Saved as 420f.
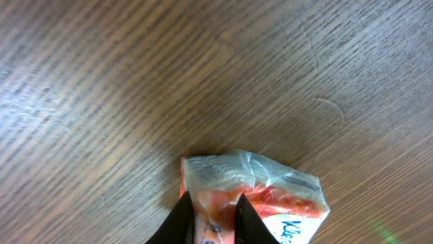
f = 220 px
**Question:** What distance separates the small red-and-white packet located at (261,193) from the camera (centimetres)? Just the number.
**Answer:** 9.5

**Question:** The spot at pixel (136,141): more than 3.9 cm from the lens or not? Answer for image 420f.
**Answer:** yes

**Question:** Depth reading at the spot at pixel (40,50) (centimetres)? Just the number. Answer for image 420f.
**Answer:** 7.0

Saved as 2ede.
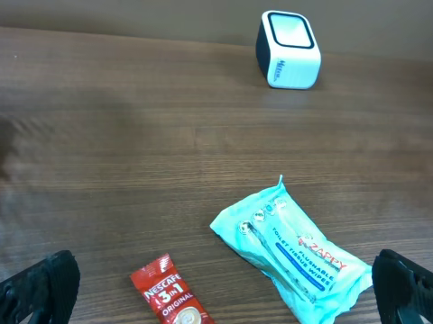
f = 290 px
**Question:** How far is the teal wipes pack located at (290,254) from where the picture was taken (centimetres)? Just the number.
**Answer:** 23.6

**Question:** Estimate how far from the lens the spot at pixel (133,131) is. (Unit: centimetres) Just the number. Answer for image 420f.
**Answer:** 9.0

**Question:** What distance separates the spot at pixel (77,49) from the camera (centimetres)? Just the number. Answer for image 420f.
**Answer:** 7.2

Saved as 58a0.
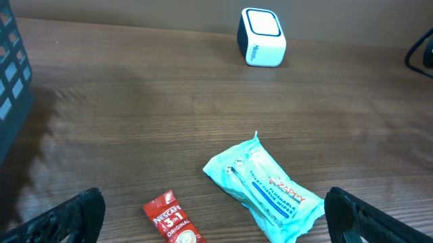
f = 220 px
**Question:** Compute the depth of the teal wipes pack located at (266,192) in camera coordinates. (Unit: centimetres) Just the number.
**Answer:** 23.7

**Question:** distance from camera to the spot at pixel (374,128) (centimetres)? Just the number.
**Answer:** 39.6

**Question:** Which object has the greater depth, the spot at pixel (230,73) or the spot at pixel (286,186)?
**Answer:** spot at pixel (230,73)

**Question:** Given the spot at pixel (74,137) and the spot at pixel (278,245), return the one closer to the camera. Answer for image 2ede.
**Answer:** spot at pixel (278,245)

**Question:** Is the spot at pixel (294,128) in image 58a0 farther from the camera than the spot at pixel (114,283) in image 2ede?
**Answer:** yes

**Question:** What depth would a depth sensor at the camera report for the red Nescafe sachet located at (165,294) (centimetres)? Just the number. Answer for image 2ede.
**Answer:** 21.5

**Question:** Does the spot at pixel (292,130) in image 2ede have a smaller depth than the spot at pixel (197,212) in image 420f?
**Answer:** no

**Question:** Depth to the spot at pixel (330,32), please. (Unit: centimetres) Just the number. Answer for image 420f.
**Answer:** 8.9

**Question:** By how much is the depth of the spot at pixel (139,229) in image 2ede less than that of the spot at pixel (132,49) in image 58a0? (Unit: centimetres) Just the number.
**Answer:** 20.1

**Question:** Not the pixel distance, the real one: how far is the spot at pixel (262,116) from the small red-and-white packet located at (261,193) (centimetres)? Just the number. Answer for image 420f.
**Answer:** 3.4

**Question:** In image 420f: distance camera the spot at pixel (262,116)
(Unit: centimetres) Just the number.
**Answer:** 10.1

